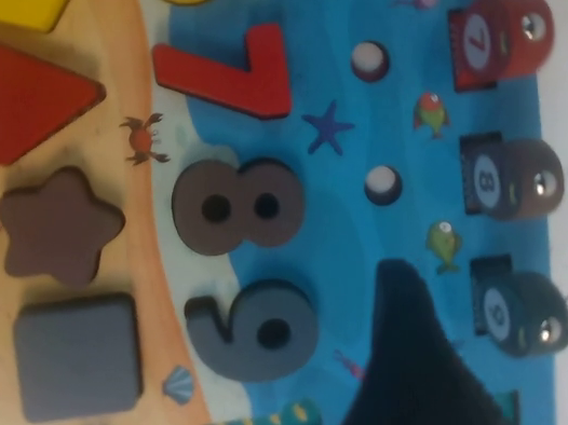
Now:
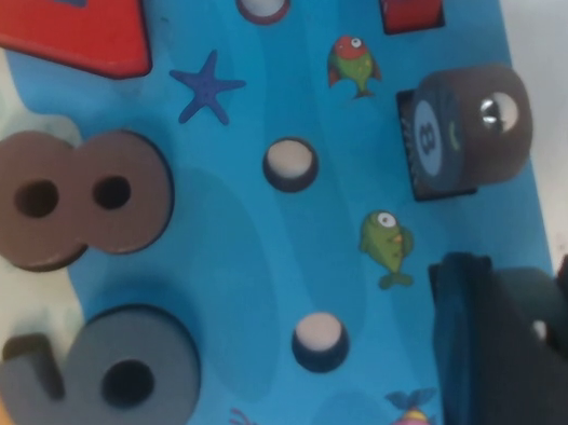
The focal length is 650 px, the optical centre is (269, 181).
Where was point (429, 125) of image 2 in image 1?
[489, 174]
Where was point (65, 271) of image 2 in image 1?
[226, 256]
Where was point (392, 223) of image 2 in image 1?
[449, 229]
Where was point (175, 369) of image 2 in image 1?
[305, 325]
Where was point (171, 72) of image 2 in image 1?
[303, 116]
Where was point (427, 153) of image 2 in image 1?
[484, 190]
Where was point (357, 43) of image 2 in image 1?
[435, 98]
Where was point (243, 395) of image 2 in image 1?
[343, 340]
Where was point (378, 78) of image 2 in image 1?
[447, 124]
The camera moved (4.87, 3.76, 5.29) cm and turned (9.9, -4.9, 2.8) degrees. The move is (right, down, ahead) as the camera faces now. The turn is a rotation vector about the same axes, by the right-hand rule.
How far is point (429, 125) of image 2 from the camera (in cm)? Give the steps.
In image 1: (489, 174)
Lens distortion: small
Without the rotation = (489, 174) rotated by (-9.9, 4.9, -2.8) degrees = (558, 276)
Disparity in y = 276 - 125 = 151 px
Pixels from centre = 276 - 181 = 95 px
Depth = (focal length · move down - pixels from centre · move ahead) / disparity = (650 · 3.76 - 95 · 5.29) / 151 = (2444 - 502.55) / 151 = 1941.45 / 151 = 12.9 cm
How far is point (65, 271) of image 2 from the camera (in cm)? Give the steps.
In image 1: (226, 256)
Lens distortion: small
Without the rotation = (226, 256) rotated by (-9.9, 4.9, -2.8) degrees = (288, 374)
Disparity in x = 288 - 65 = 223 px
Pixels from centre = 288 - 269 = 19 px
Depth = (focal length · move right - pixels from centre · move ahead) / disparity = (650 · 4.87 - 19 · 5.29) / 223 = (3165.5 - 100.51) / 223 = 3064.99 / 223 = 13.7 cm
